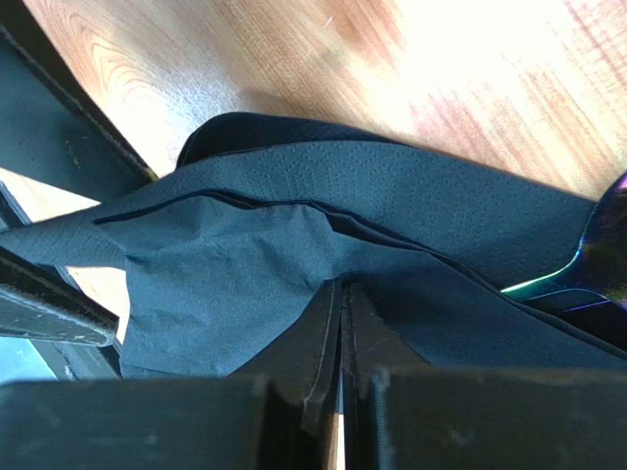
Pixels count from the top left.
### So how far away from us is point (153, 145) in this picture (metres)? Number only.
0.187

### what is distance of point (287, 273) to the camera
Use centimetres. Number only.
15.4

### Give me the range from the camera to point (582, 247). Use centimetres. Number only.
9.7

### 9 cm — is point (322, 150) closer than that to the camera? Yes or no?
no

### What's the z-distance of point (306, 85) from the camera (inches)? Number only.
5.1

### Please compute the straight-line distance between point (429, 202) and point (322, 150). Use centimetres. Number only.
3.3

